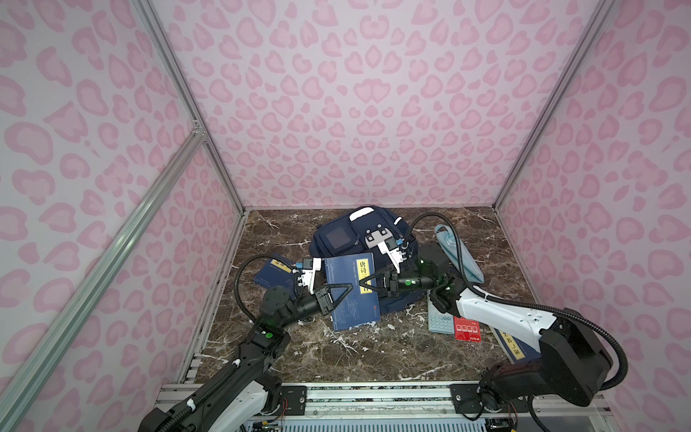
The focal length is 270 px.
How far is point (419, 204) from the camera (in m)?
1.27
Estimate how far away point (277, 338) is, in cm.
60.3
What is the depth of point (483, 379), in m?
0.67
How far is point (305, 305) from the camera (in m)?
0.65
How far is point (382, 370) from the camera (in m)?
0.80
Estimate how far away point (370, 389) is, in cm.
77.9
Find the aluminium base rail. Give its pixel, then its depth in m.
(433, 399), 0.763 m
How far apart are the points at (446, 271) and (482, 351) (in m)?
0.38
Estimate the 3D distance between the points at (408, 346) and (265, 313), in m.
0.49
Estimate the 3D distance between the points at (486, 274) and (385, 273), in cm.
52.4
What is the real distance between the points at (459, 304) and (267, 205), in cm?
97.3
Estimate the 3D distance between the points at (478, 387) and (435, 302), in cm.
33.9
